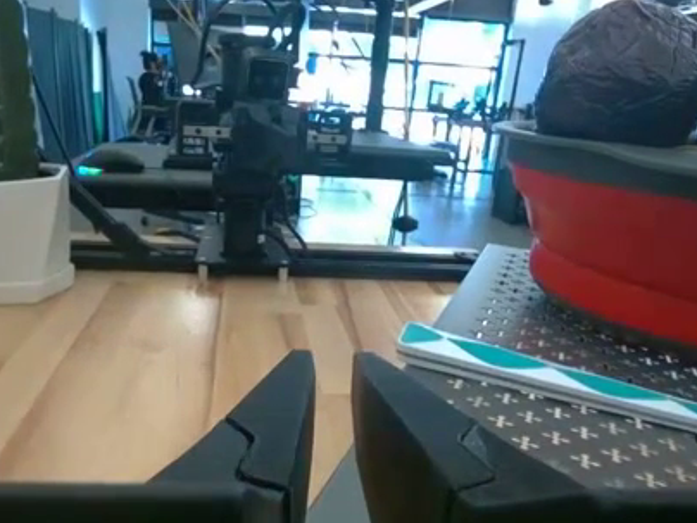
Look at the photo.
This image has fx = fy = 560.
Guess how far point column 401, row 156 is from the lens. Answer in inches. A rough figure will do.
It's roughly 45 inches from the lens.
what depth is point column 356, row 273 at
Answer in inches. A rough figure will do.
Looks like 31 inches.
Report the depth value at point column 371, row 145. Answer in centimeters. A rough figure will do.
Roughly 113 centimeters.
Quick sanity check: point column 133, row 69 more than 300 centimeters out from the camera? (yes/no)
yes
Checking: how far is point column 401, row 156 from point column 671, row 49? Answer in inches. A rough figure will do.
About 37 inches, straight-line.
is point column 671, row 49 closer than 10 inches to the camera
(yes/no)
yes
